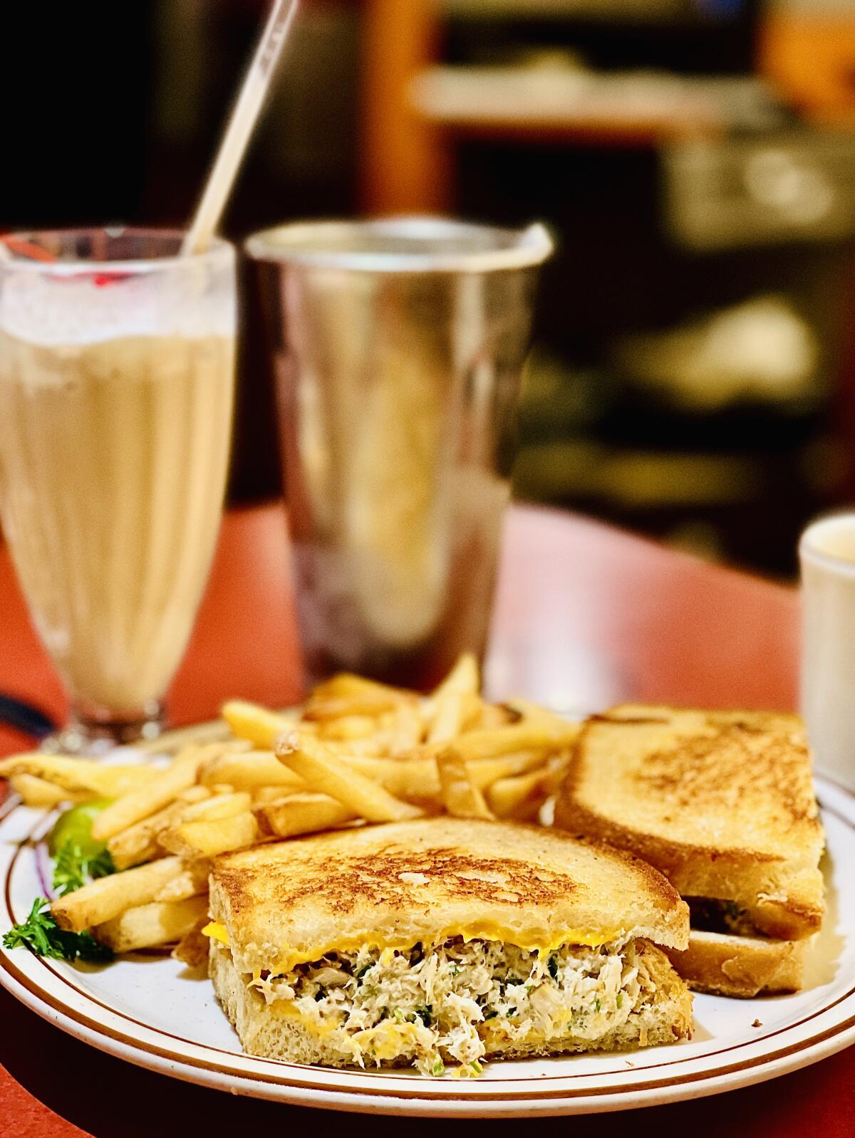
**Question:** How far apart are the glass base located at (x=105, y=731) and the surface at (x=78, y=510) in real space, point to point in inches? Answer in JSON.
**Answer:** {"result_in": 3.5}

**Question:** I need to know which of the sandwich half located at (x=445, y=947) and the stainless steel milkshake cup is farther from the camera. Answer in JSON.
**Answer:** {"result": "stainless steel milkshake cup"}

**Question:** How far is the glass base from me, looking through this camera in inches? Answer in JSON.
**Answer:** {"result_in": 29.7}

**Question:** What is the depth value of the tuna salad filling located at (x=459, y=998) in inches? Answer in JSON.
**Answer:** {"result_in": 21.3}

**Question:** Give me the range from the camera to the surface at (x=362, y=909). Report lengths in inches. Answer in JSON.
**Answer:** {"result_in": 21.7}

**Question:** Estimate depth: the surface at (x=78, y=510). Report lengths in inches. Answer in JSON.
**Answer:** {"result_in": 28.1}

